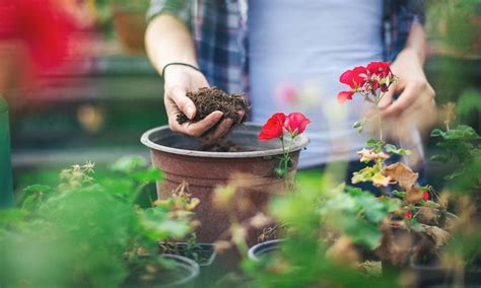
Can I get the width of the rust-colored pot at (220, 171)? Report lengths in m. Just the number.
Answer: 0.22
How long is the pot rim at (205, 154) from one end to the other? Report lengths in m. Just the number.
Answer: 0.27
Could you work out the distance between the geranium plant at (391, 173) and the rust-colored pot at (220, 171)? Report lengths in m. Just the number.
Answer: 0.28
Need depth of the geranium plant at (391, 173) from the camera. Report lengths in m. Just the number.
Answer: 1.54
